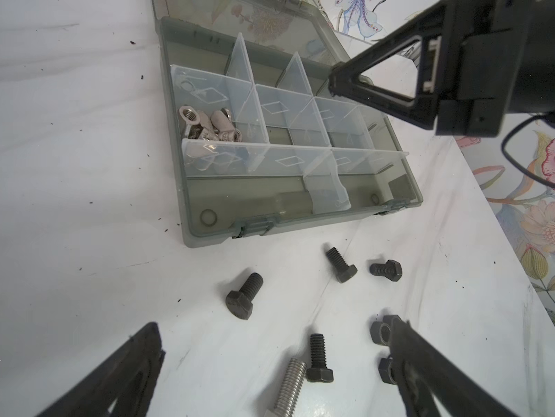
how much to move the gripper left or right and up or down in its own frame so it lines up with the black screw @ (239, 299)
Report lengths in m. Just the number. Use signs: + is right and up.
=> -0.028, -0.058
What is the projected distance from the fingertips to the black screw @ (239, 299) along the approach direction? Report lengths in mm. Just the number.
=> 71
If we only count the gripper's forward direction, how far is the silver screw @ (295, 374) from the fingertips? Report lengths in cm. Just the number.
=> 4.9
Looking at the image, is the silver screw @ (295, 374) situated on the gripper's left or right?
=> right
